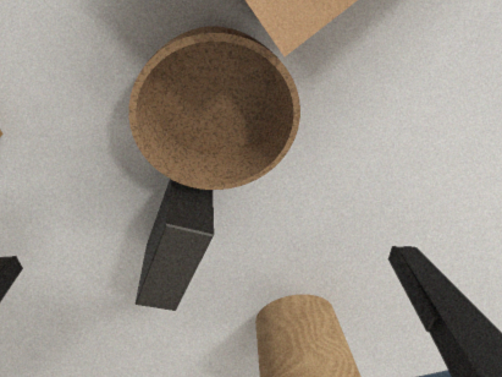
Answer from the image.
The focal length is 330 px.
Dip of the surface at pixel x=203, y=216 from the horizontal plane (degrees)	90 deg
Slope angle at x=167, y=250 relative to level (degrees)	0 deg
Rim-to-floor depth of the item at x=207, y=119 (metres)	0.025 m
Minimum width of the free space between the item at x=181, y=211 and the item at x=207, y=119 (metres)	0.011 m
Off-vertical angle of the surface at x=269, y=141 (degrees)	7 deg
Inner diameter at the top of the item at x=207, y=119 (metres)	0.069 m
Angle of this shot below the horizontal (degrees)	51 deg
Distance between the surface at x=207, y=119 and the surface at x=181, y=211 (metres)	0.049 m
